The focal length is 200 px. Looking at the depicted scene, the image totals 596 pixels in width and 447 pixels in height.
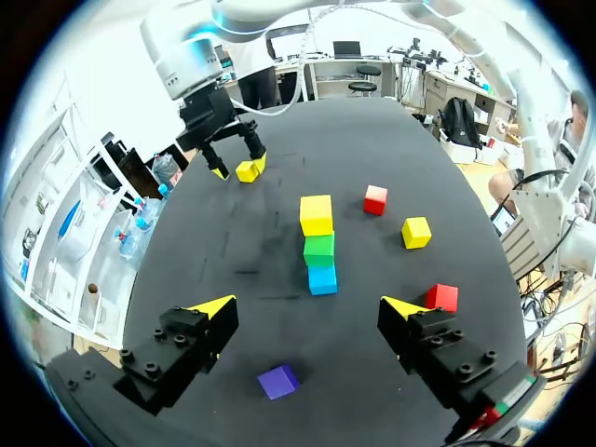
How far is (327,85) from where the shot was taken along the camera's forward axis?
84.79 inches

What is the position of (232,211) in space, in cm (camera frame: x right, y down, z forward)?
(-13.3, -2.8, 33.1)

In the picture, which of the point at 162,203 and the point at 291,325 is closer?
the point at 291,325

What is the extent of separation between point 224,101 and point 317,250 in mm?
270

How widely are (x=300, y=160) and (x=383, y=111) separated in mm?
364

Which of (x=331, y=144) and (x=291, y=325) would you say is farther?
(x=331, y=144)

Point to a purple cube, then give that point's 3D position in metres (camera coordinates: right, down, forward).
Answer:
(277, 380), at (-0.028, 0.150, 0.148)

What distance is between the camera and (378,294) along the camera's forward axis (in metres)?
0.215

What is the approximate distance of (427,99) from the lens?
1.419 m

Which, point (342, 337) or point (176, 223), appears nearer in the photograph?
point (342, 337)

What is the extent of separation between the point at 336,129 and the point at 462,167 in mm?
1708

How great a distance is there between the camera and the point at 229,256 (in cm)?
27.6

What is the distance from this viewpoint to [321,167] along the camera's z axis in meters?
0.366

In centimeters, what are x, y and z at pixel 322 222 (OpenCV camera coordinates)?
(1.5, -0.5, 18.4)

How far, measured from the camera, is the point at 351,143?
0.403 m

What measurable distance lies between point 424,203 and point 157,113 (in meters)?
2.940

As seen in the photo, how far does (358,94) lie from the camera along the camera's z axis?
87.18 inches

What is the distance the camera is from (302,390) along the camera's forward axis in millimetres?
160
